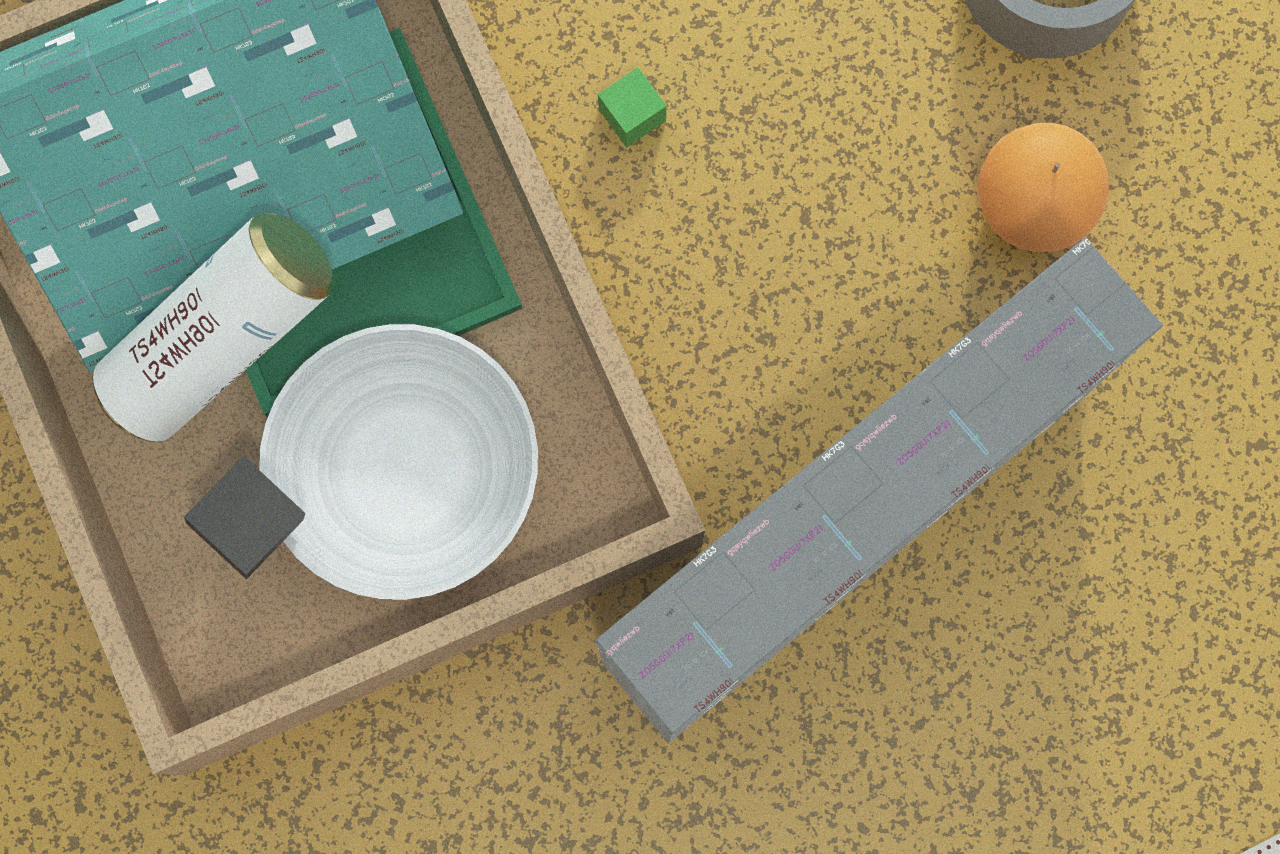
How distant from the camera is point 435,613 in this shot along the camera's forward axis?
1.137 metres

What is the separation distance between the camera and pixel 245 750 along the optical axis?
3.700ft

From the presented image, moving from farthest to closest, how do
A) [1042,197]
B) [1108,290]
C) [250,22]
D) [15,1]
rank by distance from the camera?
[15,1] → [1042,197] → [250,22] → [1108,290]

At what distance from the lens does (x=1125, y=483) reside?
1.150m

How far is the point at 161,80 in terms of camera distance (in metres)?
1.047

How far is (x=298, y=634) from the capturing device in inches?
44.69

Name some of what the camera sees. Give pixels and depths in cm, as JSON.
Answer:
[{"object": "cube", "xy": [244, 517], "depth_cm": 106.2}, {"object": "can", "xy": [213, 327], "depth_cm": 104.6}]

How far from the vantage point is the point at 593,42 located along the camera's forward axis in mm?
1194

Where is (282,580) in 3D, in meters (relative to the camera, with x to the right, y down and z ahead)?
(-0.192, 0.082, 1.140)

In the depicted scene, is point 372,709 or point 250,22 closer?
point 250,22

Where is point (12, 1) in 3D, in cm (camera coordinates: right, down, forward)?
(-35.5, -24.1, 119.9)

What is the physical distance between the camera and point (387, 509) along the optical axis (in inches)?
44.98

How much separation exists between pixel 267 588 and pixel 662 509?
219mm

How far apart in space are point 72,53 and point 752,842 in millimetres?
531

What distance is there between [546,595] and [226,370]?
0.644 feet

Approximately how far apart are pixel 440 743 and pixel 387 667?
0.280 ft

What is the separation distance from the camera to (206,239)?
1.095 metres
